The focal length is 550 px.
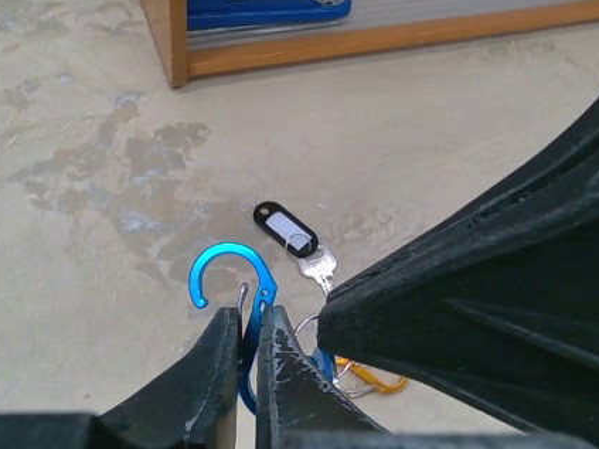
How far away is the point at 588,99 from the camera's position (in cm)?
47.5

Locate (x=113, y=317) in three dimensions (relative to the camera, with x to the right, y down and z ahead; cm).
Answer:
(-10.6, 5.4, 31.2)

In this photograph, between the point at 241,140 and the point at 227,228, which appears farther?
the point at 241,140

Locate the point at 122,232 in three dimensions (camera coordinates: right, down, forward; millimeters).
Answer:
(-110, 5, 339)

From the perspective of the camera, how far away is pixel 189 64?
382mm

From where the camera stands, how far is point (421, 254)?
0.13 metres

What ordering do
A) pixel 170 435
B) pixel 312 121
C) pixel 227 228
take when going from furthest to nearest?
pixel 312 121 → pixel 227 228 → pixel 170 435

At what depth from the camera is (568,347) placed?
0.11 m

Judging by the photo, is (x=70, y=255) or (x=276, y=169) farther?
(x=276, y=169)

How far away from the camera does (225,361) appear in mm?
101

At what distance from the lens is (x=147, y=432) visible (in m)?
0.07

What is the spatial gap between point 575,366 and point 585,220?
4.0 cm

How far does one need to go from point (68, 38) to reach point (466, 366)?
392 mm

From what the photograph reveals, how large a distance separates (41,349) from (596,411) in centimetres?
27.1

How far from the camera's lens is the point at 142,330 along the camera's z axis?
1.020 feet

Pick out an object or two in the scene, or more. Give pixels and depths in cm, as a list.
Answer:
- silver key (316, 264): 35.0 cm
- black tag (283, 225): 35.8 cm

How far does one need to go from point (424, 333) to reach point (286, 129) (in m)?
0.29

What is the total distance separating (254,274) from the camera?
34.0 centimetres
